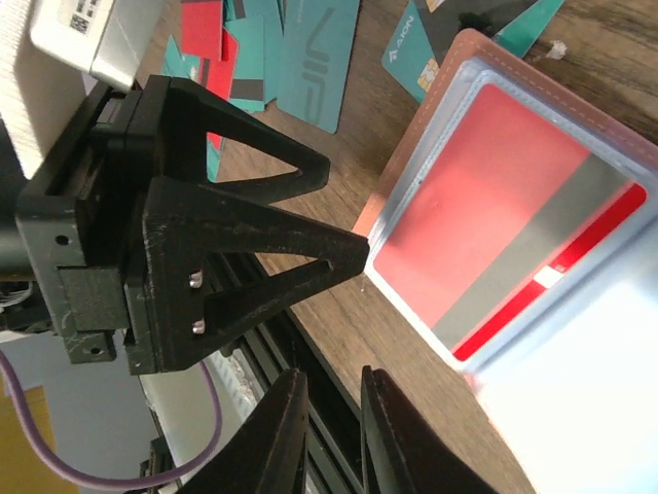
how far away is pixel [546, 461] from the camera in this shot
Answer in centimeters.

About 12.8 centimeters

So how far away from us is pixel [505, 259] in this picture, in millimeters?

About 129 millimeters

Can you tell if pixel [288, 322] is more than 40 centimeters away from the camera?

No

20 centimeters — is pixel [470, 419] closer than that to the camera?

Yes

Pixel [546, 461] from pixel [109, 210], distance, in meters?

About 0.161 meters

